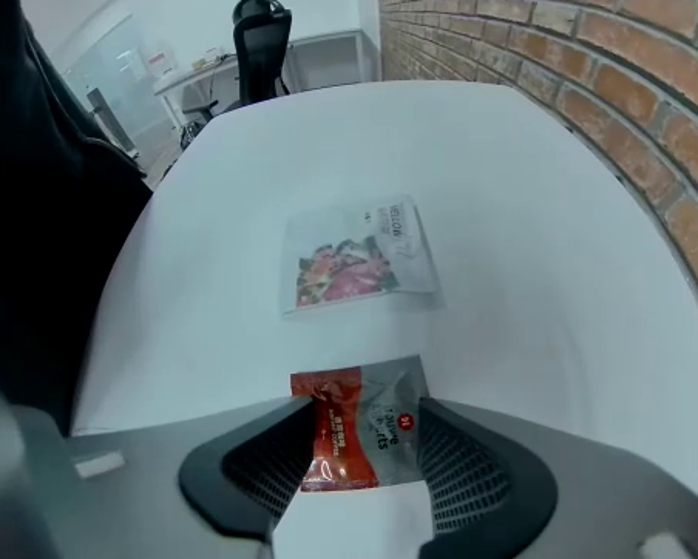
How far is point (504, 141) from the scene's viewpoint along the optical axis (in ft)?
0.716

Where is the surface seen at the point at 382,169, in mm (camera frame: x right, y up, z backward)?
(30, 105, -210)

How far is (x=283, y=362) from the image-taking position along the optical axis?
0.132 m

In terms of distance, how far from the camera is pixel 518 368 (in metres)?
0.107

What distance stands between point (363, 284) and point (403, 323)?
0.119ft

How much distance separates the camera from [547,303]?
4.77 inches

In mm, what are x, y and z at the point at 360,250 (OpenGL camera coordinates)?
(8, 20, -164)

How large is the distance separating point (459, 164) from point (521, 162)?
0.074 metres

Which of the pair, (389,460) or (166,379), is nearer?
(389,460)

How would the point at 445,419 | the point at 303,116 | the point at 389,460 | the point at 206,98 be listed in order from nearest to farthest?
the point at 445,419 → the point at 389,460 → the point at 303,116 → the point at 206,98

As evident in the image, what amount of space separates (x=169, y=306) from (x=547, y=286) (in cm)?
28.6

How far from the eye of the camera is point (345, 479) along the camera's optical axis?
0.088 metres

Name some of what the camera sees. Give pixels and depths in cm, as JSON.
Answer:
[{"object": "red-and-silver packet", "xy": [359, 434], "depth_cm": 9.6}, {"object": "table", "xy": [572, 287], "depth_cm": 12.3}]

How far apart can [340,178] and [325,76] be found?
3.108m

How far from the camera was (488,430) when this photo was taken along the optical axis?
5.7 centimetres

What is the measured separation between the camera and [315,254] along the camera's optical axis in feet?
0.552

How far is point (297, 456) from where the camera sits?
81 mm
